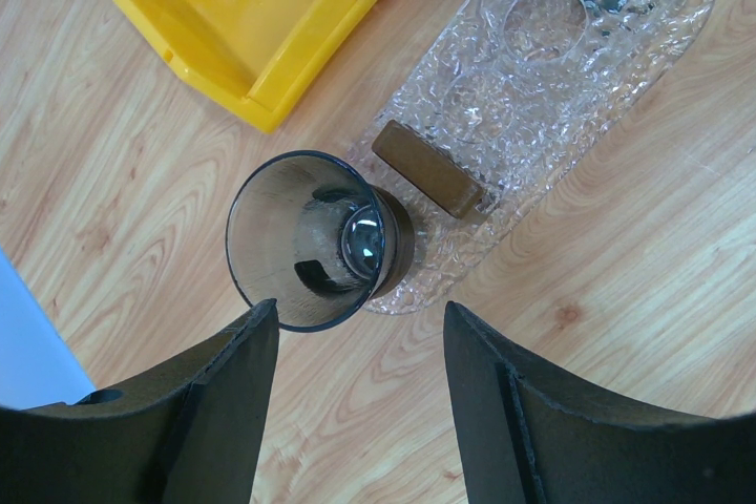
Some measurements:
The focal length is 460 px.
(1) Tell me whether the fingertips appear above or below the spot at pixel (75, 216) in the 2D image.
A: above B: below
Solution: B
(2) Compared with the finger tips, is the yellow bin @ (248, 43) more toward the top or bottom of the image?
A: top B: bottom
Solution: A
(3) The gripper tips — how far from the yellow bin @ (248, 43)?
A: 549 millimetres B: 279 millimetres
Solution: B
